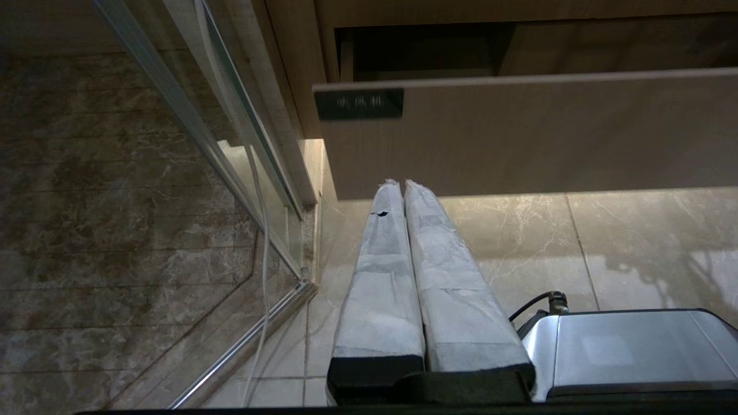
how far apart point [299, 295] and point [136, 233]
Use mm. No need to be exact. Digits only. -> 356
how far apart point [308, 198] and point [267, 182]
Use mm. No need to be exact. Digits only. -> 196
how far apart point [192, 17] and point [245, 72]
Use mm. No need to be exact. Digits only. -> 139
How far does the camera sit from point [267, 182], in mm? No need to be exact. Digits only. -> 537
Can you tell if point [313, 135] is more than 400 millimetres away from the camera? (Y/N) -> Y
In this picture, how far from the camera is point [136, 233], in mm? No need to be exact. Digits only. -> 736
